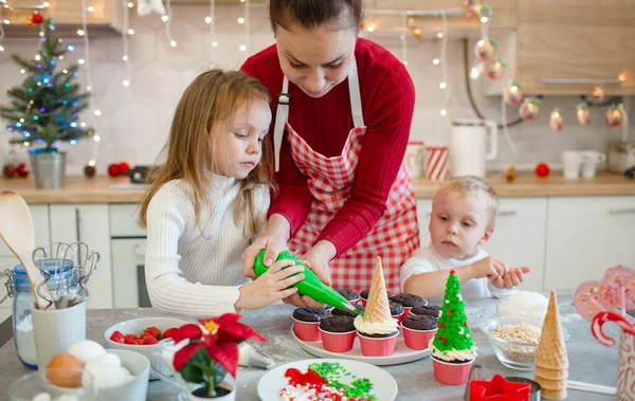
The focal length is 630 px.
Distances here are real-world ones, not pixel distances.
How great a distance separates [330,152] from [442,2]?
1.43 m

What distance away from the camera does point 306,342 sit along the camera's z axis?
3.74 feet

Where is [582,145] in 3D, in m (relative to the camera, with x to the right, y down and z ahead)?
(1.37, -0.28, 3.25)

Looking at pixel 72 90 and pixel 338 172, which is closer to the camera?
pixel 338 172

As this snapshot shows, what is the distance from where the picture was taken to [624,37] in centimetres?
285

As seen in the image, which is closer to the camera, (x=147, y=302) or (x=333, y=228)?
(x=333, y=228)

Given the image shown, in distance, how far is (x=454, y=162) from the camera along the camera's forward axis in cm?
287

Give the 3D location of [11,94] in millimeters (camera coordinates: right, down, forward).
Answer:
(-1221, -422, 2506)

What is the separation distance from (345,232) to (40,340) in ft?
2.55

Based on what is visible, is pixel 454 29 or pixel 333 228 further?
pixel 454 29

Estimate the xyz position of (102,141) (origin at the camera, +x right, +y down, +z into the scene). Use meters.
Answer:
(-1.03, -0.28, 3.00)

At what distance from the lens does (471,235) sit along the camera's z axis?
66.0 inches

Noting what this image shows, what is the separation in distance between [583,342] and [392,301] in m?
0.36

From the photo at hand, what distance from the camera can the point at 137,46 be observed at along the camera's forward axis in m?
2.97

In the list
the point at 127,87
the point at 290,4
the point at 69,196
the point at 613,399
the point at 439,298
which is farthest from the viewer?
the point at 127,87

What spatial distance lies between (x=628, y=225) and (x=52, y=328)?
2.57m

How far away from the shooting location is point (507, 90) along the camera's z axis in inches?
107

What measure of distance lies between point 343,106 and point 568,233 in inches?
63.0

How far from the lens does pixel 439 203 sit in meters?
1.70

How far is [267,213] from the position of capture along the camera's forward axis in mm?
1593

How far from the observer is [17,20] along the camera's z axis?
8.53 feet

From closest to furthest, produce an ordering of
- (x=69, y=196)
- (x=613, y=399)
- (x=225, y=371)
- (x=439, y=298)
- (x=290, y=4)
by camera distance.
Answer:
1. (x=225, y=371)
2. (x=613, y=399)
3. (x=290, y=4)
4. (x=439, y=298)
5. (x=69, y=196)

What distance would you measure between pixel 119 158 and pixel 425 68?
5.11 ft
